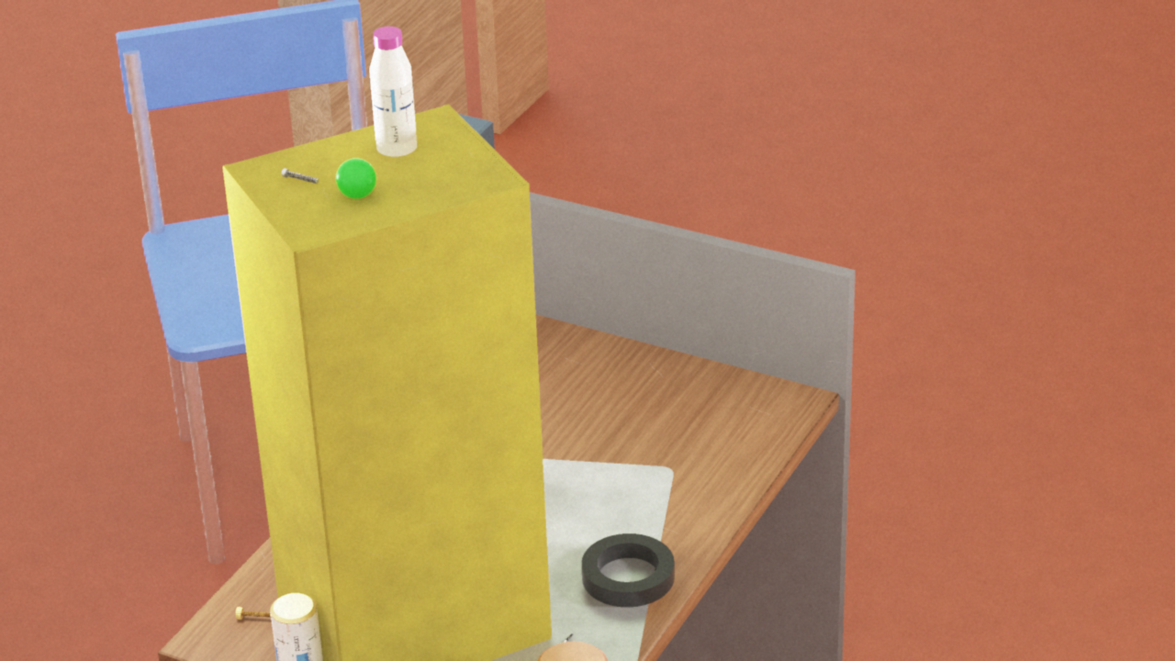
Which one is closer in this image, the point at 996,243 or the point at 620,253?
the point at 620,253

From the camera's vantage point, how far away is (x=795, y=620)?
3.743 meters

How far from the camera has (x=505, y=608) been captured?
3016 mm

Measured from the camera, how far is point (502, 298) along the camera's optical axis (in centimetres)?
278.3

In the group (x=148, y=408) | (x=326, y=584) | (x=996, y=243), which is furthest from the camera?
(x=996, y=243)

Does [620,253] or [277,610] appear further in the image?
[620,253]

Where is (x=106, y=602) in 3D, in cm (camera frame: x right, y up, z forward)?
(-83.4, -47.2, 442.0)

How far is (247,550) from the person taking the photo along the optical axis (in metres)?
4.528

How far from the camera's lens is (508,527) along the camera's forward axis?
295.4 cm

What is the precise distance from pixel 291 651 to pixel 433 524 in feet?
0.745

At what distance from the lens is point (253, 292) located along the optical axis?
9.232 ft

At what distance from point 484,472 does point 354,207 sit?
0.374 metres

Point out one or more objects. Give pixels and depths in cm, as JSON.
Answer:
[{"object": "ball", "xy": [355, 178], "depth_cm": 268.5}]

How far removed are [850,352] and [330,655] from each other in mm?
887

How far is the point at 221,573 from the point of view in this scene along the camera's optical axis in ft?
14.688

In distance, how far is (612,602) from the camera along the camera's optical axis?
122.90 inches

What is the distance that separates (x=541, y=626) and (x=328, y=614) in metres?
0.279

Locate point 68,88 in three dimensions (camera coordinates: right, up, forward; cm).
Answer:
(-121.9, 56.8, 598.9)
